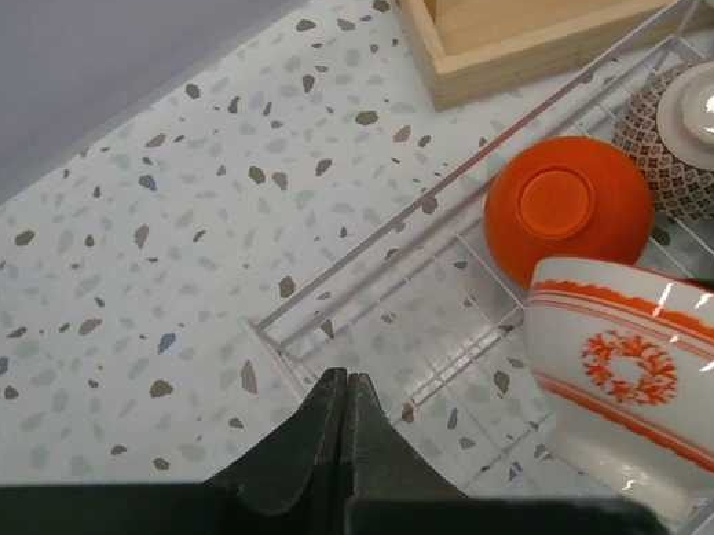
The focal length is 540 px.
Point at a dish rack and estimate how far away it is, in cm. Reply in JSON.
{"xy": [416, 310], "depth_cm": 43.3}
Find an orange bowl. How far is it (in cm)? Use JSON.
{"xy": [571, 198], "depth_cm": 32.4}
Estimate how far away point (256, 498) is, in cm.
6.7
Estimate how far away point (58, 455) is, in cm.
42.4
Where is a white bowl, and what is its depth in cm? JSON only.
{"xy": [676, 385], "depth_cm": 14.7}
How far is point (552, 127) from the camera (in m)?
0.462
